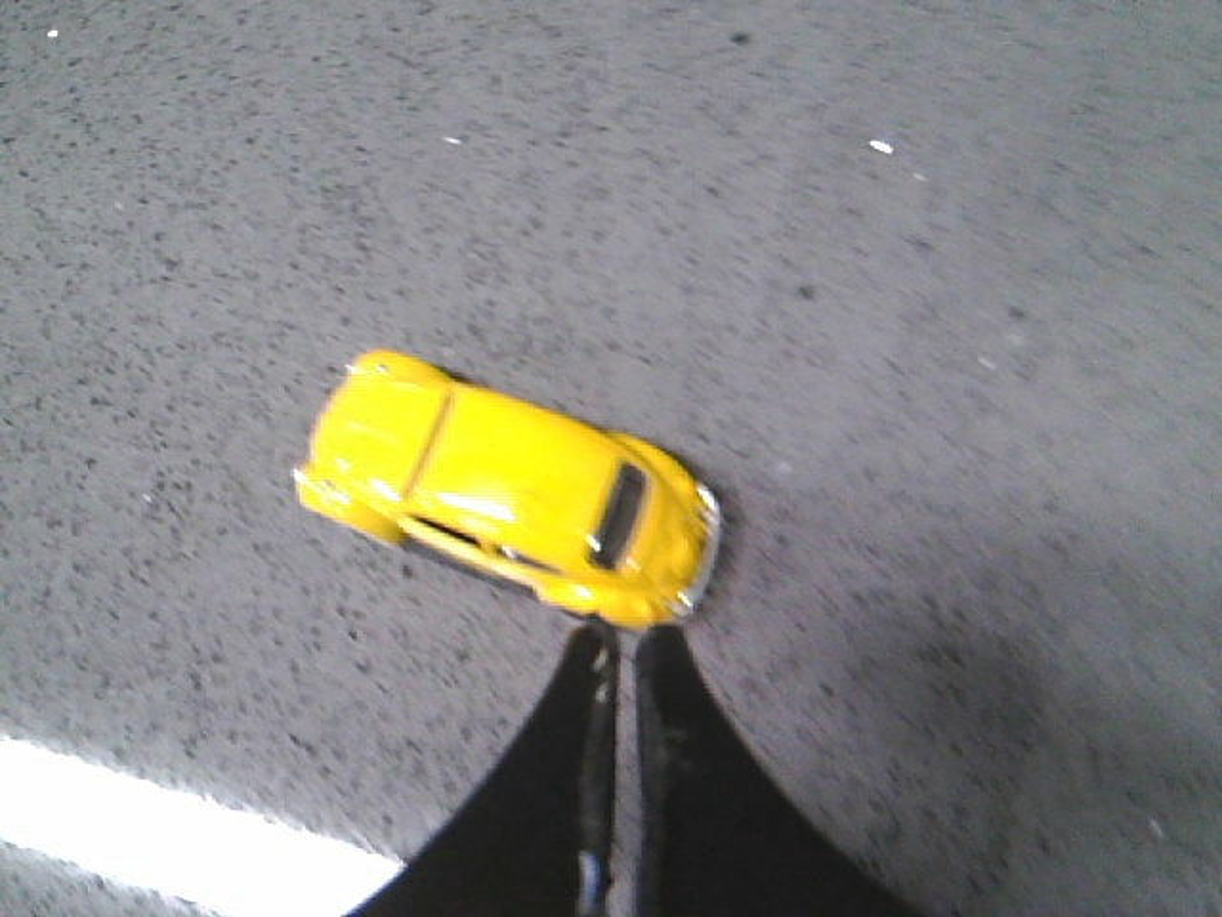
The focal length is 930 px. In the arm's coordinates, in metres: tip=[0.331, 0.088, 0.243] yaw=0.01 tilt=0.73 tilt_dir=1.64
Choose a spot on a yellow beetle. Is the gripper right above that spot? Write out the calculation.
Yellow beetle: pixel (583, 514)
Going straight down, the gripper lands at: (649, 748)
Error right in the picture ~ -0.013 m
Error up in the picture ~ 0.051 m
Picture right, in the arm's axes = (cos(yaw), sin(yaw)) = (cos(0.01), sin(0.01)) = (1.000, 0.010)
Picture up, in the arm's axes = (-sin(yaw), cos(yaw)) = (-0.010, 1.000)
Move = error right * picture right + error up * picture up = -0.013 * (1.000, 0.010) + 0.051 * (-0.010, 1.000) = (-0.014, 0.051) m
Target = tip + move = (0.331, 0.088) + (-0.014, 0.051) = (0.317, 0.139) m
Length of the move = sqrt((-0.014)**2 + 0.051**2) = 0.053 m
Lined up (within 0.02 m)? 0.053 >= 0.02, so no
